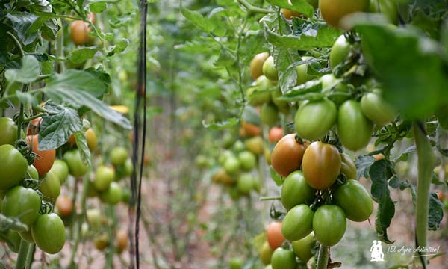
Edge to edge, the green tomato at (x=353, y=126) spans 0.04 metres.
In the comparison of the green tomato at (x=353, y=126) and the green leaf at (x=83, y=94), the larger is the green leaf.
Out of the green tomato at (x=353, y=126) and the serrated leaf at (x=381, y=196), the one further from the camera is the serrated leaf.
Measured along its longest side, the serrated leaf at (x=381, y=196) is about 0.12 metres.
